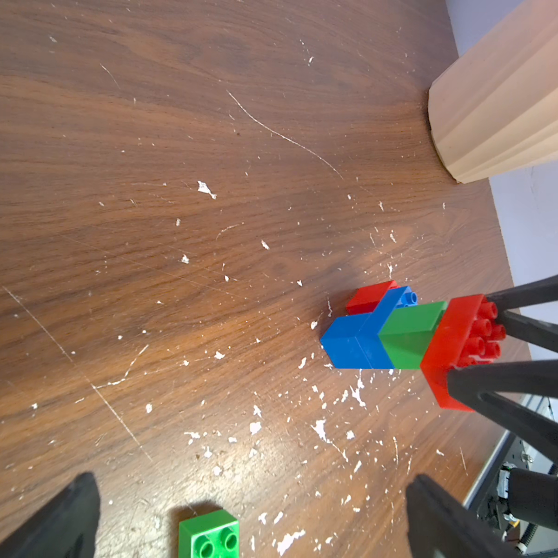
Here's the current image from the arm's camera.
So how far away from us is the green brick @ (207, 533) in this picture? Give it in inches.
7.1 inches
Please report the left/right offset of the green brick @ (207, 533) from the gripper. Give it in inches.
left 1.0 inches
Need the vertical delta between the gripper's pointing axis and the green brick @ (207, 533) in end-effector coordinates. Give it in inches.
down 4.3 inches
